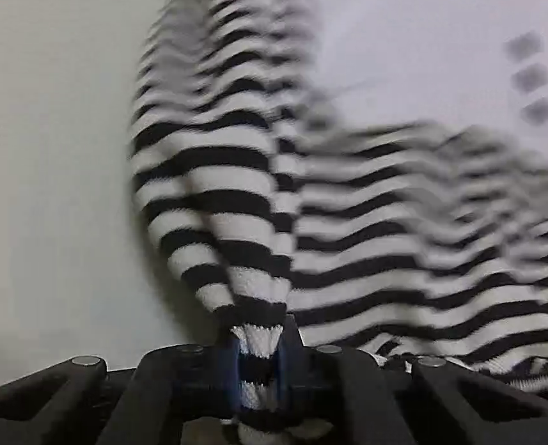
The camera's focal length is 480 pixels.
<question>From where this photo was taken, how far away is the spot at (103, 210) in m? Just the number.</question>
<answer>0.211</answer>
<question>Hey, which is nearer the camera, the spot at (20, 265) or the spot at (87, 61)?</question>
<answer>spot at (20, 265)</answer>
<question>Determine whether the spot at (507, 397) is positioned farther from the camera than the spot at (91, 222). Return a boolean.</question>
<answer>False</answer>
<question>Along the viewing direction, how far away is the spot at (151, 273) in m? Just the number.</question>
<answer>0.205</answer>
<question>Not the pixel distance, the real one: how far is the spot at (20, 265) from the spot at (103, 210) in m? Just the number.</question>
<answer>0.047</answer>
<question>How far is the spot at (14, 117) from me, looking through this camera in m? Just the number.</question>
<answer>0.213</answer>
